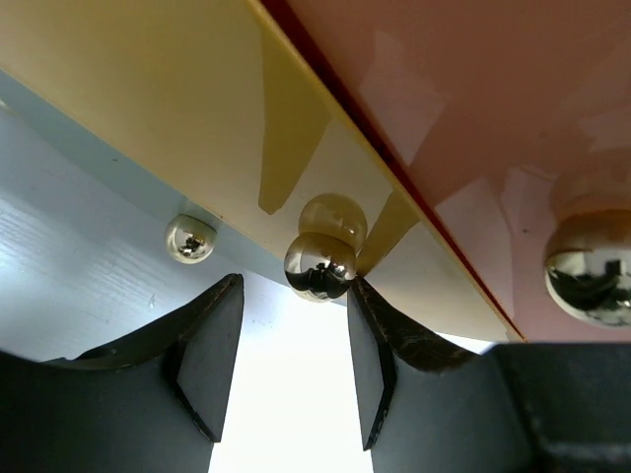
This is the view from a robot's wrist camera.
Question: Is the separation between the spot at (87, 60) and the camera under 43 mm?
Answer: No.

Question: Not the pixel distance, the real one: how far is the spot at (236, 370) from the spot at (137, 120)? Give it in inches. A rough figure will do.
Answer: Approx. 8 in.

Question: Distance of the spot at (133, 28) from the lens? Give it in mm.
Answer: Approx. 72 mm.

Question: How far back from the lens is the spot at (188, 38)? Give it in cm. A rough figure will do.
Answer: Approx. 7 cm.

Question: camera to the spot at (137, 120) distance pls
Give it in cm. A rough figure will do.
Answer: Approx. 10 cm.

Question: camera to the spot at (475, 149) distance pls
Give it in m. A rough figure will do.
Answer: Approx. 0.07 m.

